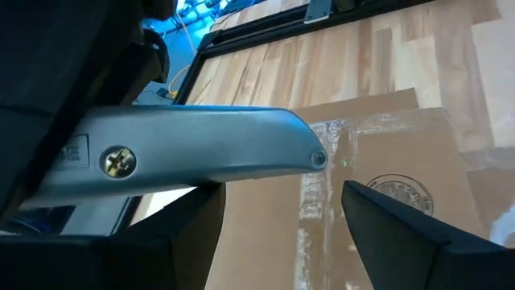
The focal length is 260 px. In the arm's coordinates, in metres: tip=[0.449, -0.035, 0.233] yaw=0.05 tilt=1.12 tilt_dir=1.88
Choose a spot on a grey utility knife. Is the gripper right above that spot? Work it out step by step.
Grey utility knife: at (142, 149)
Where the gripper would land: (283, 192)
Offset right in the image: about -0.028 m
Offset up in the image: about -0.003 m
Image right, in the arm's axes = (cos(yaw), sin(yaw)) = (cos(0.05), sin(0.05)) = (0.999, 0.050)
Image up, in the arm's axes = (-sin(yaw), cos(yaw)) = (-0.050, 0.999)
Move = offset right * image right + offset up * image up = -0.028 * (0.999, 0.050) + (-0.003) * (-0.050, 0.999) = (-0.028, -0.004) m
Goal = tip + move = (0.449, -0.035) + (-0.028, -0.004) = (0.421, -0.039) m
Distance to move = sqrt((-0.028)^2 + (-0.004)^2) = 0.028 m
Lined up (within 0.02 m)? 0.028 >= 0.02, so no
